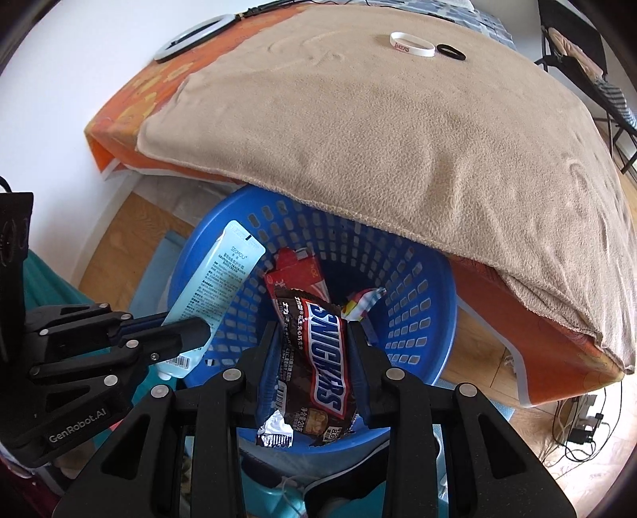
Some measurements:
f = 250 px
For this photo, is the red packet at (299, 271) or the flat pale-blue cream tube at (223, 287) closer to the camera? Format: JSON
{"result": "flat pale-blue cream tube"}
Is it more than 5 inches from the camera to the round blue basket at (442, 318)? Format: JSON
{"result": true}
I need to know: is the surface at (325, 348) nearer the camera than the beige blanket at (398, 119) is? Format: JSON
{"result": true}
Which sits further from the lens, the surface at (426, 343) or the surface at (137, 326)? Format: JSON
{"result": "surface at (426, 343)"}
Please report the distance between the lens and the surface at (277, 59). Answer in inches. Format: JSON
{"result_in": 8.5}
